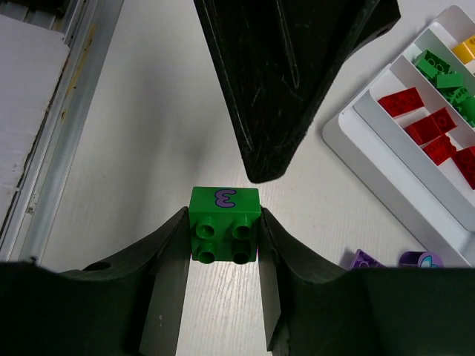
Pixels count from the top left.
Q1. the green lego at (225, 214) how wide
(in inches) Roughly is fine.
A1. 1

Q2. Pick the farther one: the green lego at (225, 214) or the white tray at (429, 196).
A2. white tray

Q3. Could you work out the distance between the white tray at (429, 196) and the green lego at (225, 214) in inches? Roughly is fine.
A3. 16

